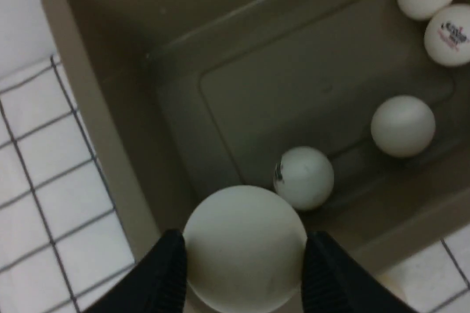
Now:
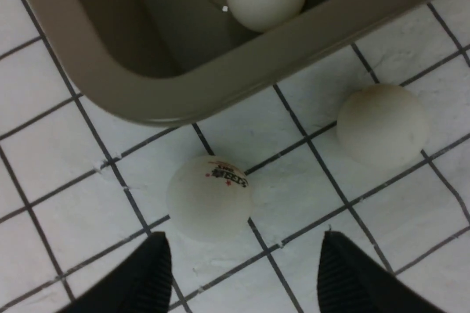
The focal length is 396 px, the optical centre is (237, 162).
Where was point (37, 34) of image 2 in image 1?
[110, 205]
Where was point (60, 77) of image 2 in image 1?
[127, 240]
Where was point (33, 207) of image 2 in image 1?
out of view
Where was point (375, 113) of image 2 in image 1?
hidden
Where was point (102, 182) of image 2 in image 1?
out of view
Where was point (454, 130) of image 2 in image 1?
[434, 296]
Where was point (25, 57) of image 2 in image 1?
[100, 223]
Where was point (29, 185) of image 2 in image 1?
out of view
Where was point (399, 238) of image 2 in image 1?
out of view
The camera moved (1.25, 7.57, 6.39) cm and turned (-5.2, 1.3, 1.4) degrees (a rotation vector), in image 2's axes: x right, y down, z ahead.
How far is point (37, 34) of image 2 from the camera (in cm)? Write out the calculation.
Same point in image 1: (110, 205)
Lens distortion: small
With the camera's turn undone = (110, 205) rotated by (5.2, -1.3, -1.4) degrees = (101, 172)
Shift in y = 172 - 34 = 138 px
Pixels from centre = 172 - 162 = 10 px
Depth = (focal length * move down - pixels from centre * move ahead) / shift = (396 * 7.57 - 10 * 6.39) / 138 = (2997.72 - 63.9) / 138 = 2933.82 / 138 = 21.3 cm
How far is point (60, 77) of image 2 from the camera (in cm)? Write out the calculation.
Same point in image 1: (127, 240)
Lens distortion: small
With the camera's turn undone = (127, 240) rotated by (5.2, -1.3, -1.4) degrees = (120, 206)
Shift in y = 206 - 77 = 129 px
Pixels from centre = 206 - 162 = 44 px
Depth = (focal length * move down - pixels from centre * move ahead) / shift = (396 * 7.57 - 44 * 6.39) / 129 = (2997.72 - 281.16) / 129 = 2716.56 / 129 = 21.1 cm
